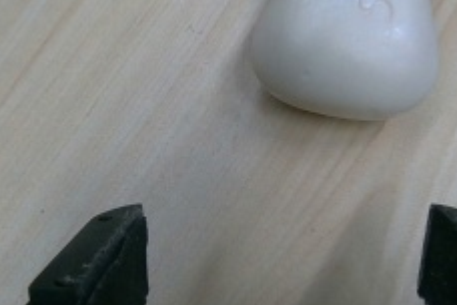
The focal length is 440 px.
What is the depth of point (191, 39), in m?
0.147
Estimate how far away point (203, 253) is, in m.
0.133
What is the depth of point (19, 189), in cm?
14.0
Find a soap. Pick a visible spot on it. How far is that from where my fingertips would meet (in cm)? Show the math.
Where the fingertips would meet: pixel (283, 235), depth ≈ 11.4 cm
Soap: pixel (347, 41), depth ≈ 11.0 cm
Ahead = object depth - fingertip depth = 11.0 - 11.4 = -0.4 cm
Right of the fingertips ≈ 1.6 cm
Down from the fingertips ≈ -4.9 cm
Distance = sqrt(ahead^2 + right^2 + down^2) = sqrt((-0.4)^2 + 1.6^2 + (-4.9)^2) = 5.2 cm
